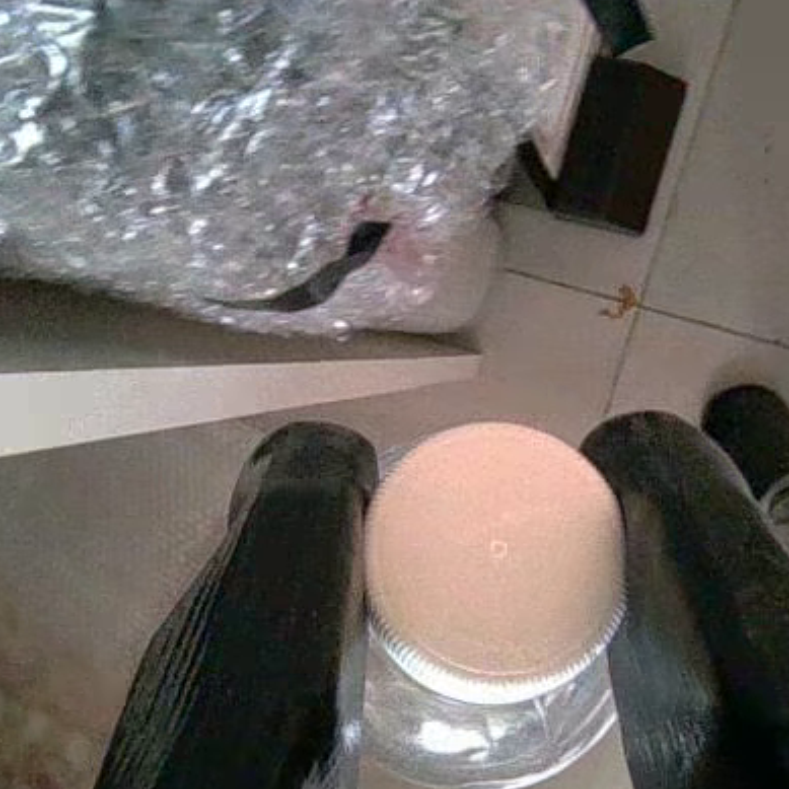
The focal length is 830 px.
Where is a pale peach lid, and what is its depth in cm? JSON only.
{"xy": [491, 536], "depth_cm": 8.1}
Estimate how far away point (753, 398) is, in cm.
58.8
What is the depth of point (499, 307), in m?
0.65
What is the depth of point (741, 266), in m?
0.60
